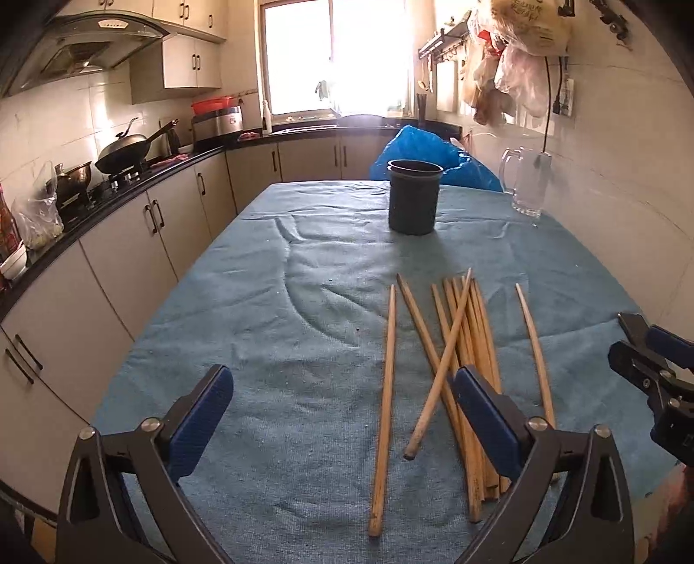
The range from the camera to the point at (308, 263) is 0.328 metres.
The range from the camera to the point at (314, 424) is 0.168 metres.
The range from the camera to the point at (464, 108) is 1.114 metres.
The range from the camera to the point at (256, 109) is 1.644 metres.
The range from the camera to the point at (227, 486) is 0.125 metres.
